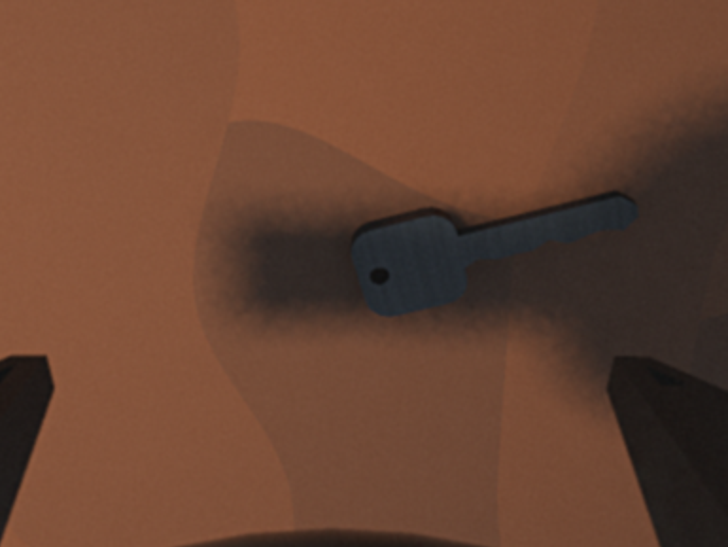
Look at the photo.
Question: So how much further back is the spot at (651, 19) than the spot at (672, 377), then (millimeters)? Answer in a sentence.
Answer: With the spot at (672, 377) set to zero depth, the spot at (651, 19) sits at 31mm.

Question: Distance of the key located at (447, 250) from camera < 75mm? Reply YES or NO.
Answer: NO

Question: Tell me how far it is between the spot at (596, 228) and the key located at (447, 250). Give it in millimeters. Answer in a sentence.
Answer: The real-world distance between the spot at (596, 228) and the key located at (447, 250) is approximately 28mm.

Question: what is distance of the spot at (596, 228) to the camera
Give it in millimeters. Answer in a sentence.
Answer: The camera depth at the spot at (596, 228) is 148mm.

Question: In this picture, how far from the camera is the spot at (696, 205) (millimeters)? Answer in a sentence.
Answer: Relative to the camera, the spot at (696, 205) sits at a depth of 150mm.

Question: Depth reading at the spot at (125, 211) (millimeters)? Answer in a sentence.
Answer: The spot at (125, 211) appears at a camera distance of 145mm.

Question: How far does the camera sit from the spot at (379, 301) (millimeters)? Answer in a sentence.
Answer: Seen from the camera, the spot at (379, 301) lies at a depth of 154mm.

